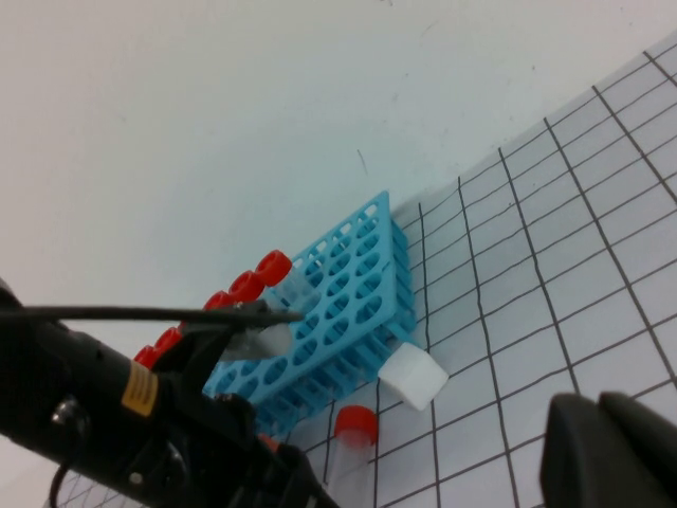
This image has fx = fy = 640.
Input: Figure out whether the small white cube at pixel (413, 379) or pixel (296, 169) is nearer the camera.
Output: The small white cube at pixel (413, 379).
Input: Figure out whether pixel (407, 229) or pixel (632, 118) is nearer the camera.
Output: Pixel (632, 118).
Input: Figure out whether pixel (284, 60) or pixel (604, 309) is nearer the camera.
Output: Pixel (604, 309).
Input: depth from camera for pixel (650, 48)
Output: 51.1 cm.
Input: What's the depth of pixel (413, 254) in this frame?
Output: 54.6 cm.
Input: what's the real distance the small white cube at pixel (413, 379) to pixel (296, 169)
Output: 26.3 cm.
